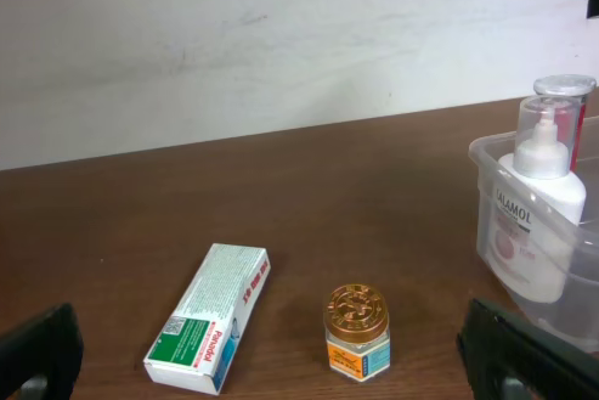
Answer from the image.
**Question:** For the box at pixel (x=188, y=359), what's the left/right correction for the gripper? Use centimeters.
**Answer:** 5.5 left

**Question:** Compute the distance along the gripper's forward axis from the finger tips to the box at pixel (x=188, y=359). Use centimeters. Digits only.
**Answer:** 10.5

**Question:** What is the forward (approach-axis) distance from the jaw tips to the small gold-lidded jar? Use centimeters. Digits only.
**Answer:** 11.1

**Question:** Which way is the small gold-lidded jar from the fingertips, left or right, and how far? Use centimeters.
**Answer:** 4.9 right

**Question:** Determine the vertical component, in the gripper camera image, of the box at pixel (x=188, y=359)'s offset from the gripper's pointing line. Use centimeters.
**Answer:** 14.0 down

